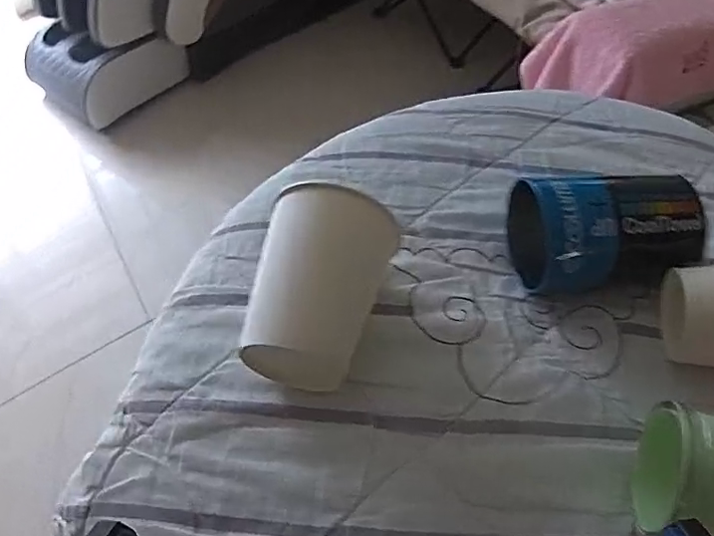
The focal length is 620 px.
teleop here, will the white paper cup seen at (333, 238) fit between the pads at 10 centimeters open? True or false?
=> True
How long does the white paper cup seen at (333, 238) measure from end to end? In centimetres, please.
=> 10.0 centimeters or so.
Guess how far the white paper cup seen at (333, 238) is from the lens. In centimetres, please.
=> Around 28.9 centimeters.
